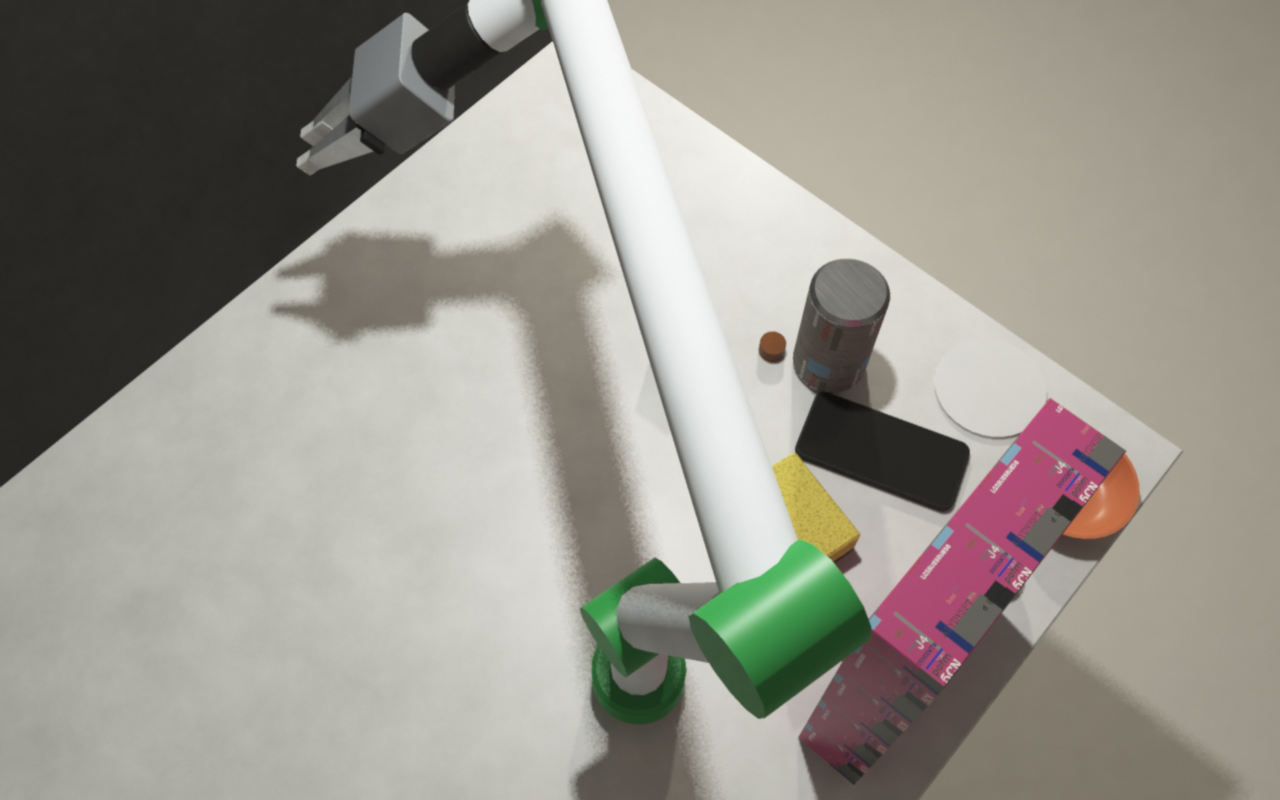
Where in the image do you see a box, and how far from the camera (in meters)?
(959, 588), 0.687 meters

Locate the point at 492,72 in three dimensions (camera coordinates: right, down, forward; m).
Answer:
(-0.148, -0.328, 1.218)

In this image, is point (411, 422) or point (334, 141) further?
point (411, 422)

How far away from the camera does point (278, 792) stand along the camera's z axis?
922mm

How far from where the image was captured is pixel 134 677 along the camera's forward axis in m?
0.961

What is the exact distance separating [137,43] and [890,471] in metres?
0.672

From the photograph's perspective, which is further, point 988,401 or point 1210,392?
point 1210,392

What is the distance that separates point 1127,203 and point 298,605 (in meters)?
1.623

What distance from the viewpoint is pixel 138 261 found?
994mm

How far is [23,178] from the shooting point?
33.60 inches

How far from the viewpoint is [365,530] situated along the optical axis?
101.9 centimetres

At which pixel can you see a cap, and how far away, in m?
(772, 346), 1.086 m

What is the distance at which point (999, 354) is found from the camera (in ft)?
3.597

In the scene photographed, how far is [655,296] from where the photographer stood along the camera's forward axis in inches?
25.21

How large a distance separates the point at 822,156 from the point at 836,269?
3.823 feet

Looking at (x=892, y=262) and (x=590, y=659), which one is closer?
(x=590, y=659)

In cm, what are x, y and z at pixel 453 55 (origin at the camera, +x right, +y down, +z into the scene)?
(-13.2, -24.5, 86.5)

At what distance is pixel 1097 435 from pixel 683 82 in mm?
1577

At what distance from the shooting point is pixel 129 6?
0.833 m
